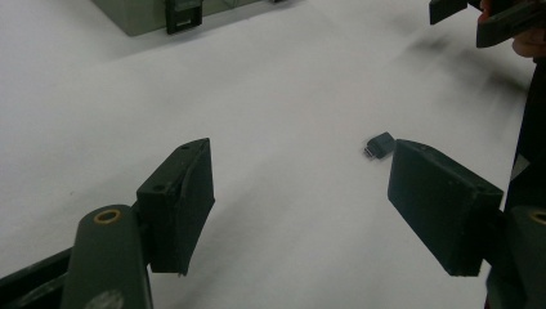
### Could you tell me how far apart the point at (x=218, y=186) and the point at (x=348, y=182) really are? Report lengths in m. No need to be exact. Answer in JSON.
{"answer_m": 0.08}

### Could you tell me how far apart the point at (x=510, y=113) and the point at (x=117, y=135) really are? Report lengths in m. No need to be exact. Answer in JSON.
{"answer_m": 0.36}

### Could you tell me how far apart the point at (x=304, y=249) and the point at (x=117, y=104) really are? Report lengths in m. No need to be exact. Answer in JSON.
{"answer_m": 0.13}

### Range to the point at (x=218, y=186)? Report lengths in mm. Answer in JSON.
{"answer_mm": 145}

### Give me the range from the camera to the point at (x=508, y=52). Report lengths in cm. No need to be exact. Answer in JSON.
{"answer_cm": 38}

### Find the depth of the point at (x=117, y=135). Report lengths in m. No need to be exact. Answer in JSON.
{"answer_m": 0.14}

